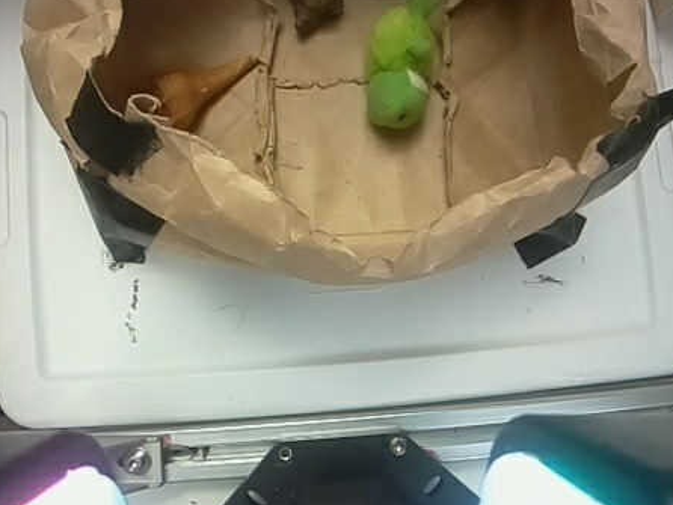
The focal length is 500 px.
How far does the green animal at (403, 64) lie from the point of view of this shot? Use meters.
0.271 m
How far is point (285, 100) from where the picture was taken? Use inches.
11.6 in
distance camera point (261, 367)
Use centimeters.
27.4 cm
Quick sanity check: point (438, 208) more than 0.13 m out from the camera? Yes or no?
Yes
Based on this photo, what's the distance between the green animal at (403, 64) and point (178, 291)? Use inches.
6.8 in
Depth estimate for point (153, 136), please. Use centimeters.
16.5 cm
